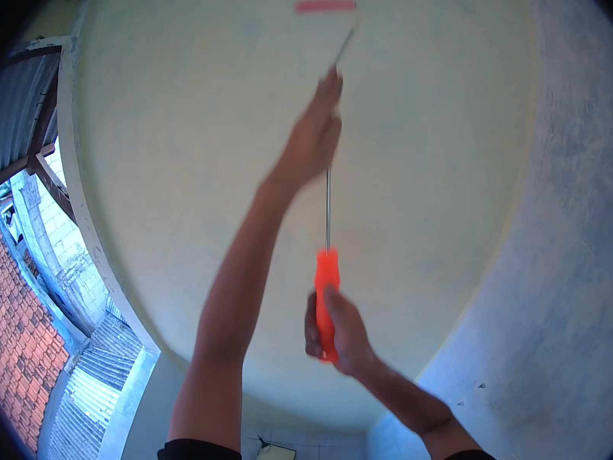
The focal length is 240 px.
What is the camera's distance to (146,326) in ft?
2.73

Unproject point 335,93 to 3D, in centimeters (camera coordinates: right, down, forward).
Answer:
(3.6, -18.4, 27.8)

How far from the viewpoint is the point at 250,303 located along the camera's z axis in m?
0.29

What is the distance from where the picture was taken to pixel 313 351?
0.29 meters

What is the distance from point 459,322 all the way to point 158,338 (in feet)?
4.04

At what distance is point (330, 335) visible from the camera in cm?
28.6

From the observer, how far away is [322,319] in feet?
0.96

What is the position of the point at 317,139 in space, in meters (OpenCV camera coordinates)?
(0.012, -0.109, 0.270)

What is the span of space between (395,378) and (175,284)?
0.64 metres

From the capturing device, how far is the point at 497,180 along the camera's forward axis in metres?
0.43

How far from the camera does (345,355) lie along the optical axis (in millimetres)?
267

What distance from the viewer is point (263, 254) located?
291 millimetres

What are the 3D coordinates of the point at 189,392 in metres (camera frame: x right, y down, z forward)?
(-0.152, 0.201, 0.217)

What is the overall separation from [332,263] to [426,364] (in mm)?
801

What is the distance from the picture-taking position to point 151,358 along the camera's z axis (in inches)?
32.73
